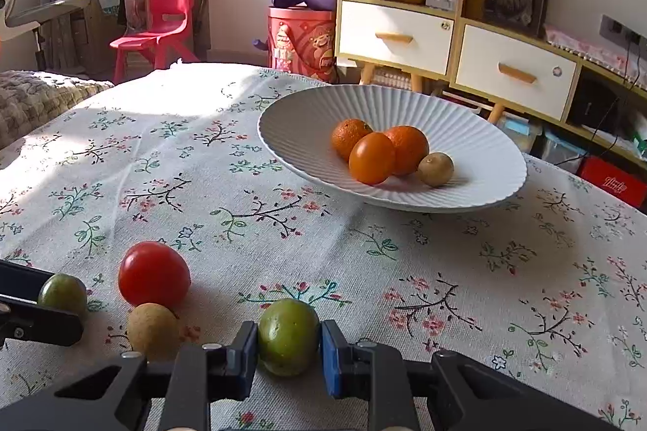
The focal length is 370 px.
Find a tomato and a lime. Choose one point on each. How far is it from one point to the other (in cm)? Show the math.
Tomato: at (153, 274), depth ≈ 16.9 cm
Lime: at (289, 322), depth ≈ 13.2 cm
Gap across the image ≈ 6.8 cm
Depth gap = 16.9 - 13.2 = 3.7 cm
Total distance = √(gap across the image² + depth gap²) = √(6.8² + 3.7²) = 7.7 cm
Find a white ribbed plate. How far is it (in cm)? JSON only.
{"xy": [295, 127], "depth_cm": 28.5}
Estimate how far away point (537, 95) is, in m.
0.831
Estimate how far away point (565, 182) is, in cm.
30.6
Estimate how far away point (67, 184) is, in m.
0.268
